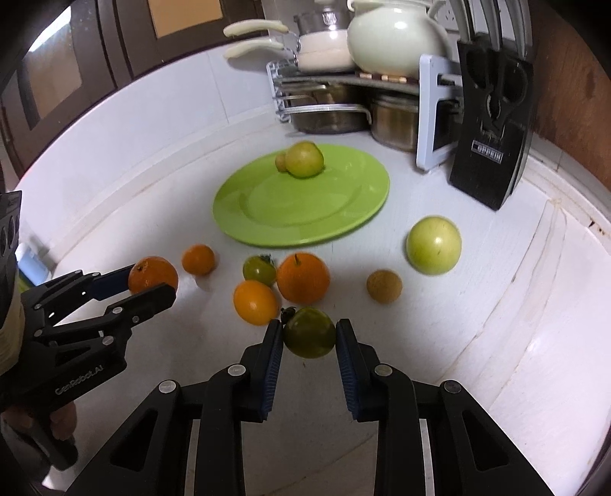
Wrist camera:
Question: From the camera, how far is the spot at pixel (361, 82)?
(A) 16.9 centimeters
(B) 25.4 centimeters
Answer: B

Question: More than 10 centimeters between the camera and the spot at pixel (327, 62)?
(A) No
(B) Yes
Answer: B

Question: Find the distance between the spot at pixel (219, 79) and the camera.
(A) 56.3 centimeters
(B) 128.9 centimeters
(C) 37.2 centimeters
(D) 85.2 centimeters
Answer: C

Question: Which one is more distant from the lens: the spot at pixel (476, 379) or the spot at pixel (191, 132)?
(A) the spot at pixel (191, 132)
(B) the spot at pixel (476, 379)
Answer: A

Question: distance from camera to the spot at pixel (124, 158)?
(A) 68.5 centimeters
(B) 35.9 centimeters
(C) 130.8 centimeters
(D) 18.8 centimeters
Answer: B

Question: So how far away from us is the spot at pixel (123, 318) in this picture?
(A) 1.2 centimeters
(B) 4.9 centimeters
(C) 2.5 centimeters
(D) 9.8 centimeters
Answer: D

